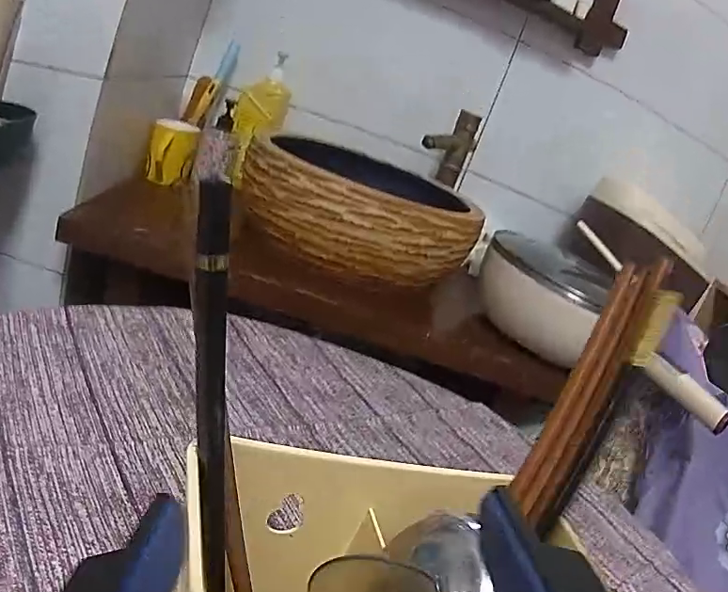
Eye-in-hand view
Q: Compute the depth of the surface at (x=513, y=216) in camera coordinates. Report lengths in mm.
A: About 1176 millimeters
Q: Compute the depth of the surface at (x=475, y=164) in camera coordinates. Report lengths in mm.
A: About 1135 millimeters
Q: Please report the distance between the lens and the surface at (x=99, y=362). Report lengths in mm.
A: About 430 millimeters
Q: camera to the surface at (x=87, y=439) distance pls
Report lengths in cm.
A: About 34.8 centimeters
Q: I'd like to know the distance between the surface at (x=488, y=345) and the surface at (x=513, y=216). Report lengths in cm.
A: About 47.1 centimeters
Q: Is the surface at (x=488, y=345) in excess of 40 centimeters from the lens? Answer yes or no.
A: Yes
